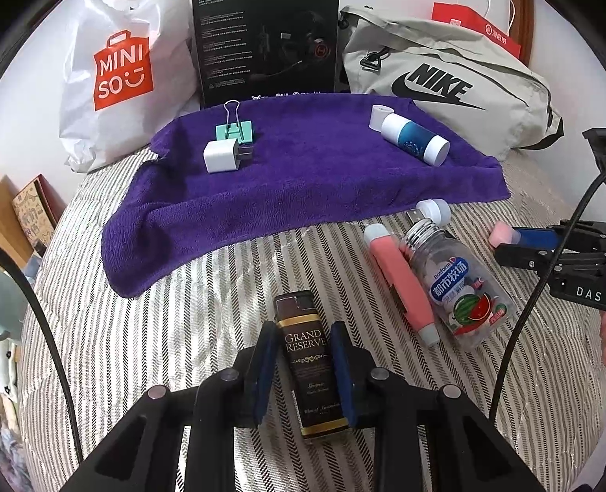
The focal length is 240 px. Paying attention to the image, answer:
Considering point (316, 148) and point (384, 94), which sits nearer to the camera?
point (316, 148)

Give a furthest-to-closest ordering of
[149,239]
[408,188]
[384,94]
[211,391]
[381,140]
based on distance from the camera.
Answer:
[384,94] > [381,140] > [408,188] > [149,239] > [211,391]

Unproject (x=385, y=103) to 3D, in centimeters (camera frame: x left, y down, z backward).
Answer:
(-12.0, -21.3, -29.7)

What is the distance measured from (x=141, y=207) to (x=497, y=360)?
24.5cm

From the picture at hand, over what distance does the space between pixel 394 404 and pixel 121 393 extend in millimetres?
146

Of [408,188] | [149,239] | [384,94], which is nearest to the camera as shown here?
[149,239]

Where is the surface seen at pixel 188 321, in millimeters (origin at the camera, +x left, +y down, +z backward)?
(68, 43, -126)

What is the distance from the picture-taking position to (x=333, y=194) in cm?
15.4

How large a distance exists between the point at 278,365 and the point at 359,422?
6.1 cm

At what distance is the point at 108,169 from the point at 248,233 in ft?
0.95

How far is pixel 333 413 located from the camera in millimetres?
88

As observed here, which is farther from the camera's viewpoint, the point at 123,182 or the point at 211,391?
the point at 123,182

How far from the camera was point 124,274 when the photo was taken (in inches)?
4.66

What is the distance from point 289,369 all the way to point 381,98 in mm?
360

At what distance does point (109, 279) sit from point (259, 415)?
0.403 ft

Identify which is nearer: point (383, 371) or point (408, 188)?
point (383, 371)

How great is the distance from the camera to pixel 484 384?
0.309 feet

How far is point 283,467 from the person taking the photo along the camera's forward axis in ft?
0.25

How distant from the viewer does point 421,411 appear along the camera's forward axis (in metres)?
0.06

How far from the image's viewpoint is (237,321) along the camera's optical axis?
0.417ft

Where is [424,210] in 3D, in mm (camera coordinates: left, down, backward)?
(-90, -28, -162)

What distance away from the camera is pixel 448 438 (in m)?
0.04

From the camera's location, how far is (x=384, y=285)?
0.14 meters
